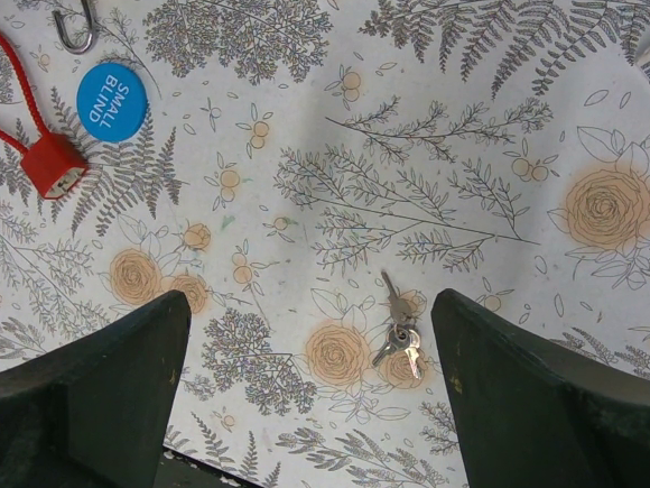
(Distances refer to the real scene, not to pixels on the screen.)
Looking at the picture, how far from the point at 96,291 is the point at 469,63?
0.925ft

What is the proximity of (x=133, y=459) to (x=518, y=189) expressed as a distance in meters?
0.232

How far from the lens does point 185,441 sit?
13.26 inches

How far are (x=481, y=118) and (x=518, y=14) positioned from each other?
0.183ft

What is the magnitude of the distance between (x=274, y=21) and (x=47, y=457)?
26.7cm

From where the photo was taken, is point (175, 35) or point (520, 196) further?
point (175, 35)

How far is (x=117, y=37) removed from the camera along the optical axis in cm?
30.6

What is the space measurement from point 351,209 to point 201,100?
0.381 feet

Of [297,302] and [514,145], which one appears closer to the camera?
[514,145]

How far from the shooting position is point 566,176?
0.852ft

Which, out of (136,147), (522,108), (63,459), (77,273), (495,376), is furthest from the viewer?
(77,273)

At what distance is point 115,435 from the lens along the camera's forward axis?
0.310ft

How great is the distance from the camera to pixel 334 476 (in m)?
0.315

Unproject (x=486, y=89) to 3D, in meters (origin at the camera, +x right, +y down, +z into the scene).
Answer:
(0.087, -0.084, 0.262)

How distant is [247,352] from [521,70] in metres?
0.233

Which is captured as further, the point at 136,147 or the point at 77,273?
the point at 77,273

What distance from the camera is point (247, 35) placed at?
0.943 feet

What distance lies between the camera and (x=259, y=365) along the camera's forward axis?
12.43 inches

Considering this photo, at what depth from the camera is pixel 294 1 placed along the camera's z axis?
0.278 meters

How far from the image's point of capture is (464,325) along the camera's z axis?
0.394ft

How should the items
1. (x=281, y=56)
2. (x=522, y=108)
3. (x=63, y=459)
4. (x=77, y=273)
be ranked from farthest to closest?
(x=77, y=273)
(x=281, y=56)
(x=522, y=108)
(x=63, y=459)

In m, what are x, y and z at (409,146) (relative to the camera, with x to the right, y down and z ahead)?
(0.048, -0.055, 0.276)

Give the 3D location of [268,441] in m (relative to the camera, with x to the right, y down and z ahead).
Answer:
(-0.038, 0.131, 0.322)
